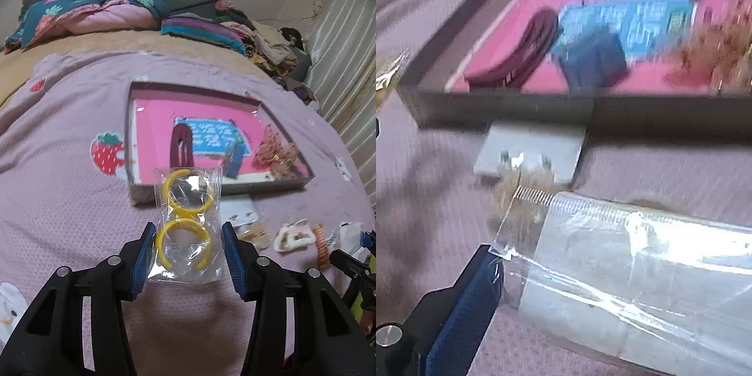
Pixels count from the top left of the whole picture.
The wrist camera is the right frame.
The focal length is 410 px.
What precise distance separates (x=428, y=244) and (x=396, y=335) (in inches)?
6.43

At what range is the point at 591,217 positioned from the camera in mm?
113

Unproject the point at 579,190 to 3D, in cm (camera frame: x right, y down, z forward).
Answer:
(0.9, 0.1, 22.3)

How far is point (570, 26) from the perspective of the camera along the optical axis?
1.066 feet

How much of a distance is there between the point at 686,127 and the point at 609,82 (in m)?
0.073

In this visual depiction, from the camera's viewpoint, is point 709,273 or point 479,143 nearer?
point 709,273

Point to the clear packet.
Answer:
[661,286]

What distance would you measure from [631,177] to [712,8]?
17.6 centimetres

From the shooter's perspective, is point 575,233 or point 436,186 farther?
point 436,186

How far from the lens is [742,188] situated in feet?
0.632

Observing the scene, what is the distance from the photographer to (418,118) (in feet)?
0.990

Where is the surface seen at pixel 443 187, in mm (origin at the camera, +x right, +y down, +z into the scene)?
(-79, 1, 257)

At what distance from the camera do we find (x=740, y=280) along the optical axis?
94 millimetres

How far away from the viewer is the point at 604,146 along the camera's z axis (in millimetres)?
237

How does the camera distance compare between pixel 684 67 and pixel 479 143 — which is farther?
pixel 479 143

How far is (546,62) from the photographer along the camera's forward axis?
305 millimetres

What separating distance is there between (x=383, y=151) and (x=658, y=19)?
241mm

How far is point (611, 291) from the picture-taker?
10.5cm
